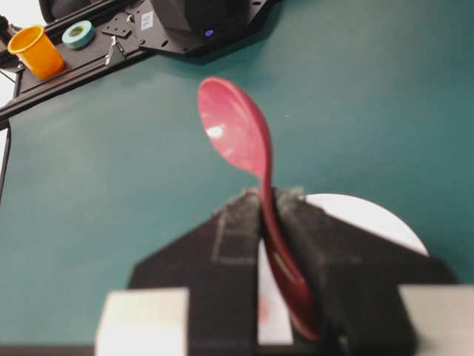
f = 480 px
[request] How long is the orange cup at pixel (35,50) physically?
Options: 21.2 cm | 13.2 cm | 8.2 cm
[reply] 8.2 cm
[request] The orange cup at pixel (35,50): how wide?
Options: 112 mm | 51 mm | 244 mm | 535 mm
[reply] 51 mm
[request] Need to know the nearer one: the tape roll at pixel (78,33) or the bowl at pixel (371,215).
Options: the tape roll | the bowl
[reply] the bowl
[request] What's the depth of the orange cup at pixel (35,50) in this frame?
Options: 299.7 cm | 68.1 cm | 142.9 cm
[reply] 68.1 cm
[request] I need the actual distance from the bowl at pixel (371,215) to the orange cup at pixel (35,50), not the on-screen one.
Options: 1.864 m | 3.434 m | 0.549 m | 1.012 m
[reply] 0.549 m
